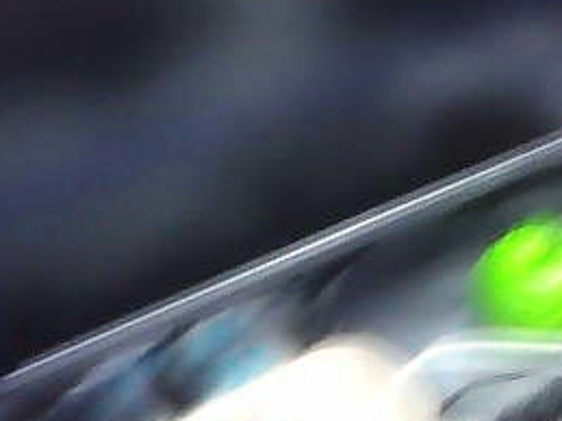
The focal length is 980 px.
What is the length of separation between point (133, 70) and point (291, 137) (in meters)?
0.101

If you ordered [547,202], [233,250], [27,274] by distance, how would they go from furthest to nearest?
1. [547,202]
2. [233,250]
3. [27,274]

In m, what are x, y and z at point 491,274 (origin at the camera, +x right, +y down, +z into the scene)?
(0.138, 0.042, 0.644)

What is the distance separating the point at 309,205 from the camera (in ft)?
1.852

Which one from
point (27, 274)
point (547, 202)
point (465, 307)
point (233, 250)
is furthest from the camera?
point (547, 202)

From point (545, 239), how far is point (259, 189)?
214mm

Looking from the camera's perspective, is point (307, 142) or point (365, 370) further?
point (365, 370)

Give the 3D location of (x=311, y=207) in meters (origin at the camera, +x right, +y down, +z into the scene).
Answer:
(0.017, -0.002, 0.565)

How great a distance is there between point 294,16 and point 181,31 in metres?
0.061

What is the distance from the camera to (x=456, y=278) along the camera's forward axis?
73.5 cm

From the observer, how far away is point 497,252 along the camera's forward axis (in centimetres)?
65.1

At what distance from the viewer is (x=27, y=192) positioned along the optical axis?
48.7 cm

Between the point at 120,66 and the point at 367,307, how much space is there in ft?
1.049

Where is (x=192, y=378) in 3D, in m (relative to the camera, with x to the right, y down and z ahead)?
(-0.055, 0.105, 0.643)

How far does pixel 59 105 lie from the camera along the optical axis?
1.550 feet

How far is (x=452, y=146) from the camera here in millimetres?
591

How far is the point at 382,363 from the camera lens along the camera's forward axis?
629mm

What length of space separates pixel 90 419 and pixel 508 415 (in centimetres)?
25.6

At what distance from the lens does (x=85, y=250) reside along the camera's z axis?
1.692 ft

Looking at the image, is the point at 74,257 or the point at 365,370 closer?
the point at 74,257

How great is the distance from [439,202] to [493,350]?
4.98 inches

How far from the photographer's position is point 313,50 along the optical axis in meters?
0.517

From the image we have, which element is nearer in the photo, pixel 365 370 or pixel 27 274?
pixel 27 274
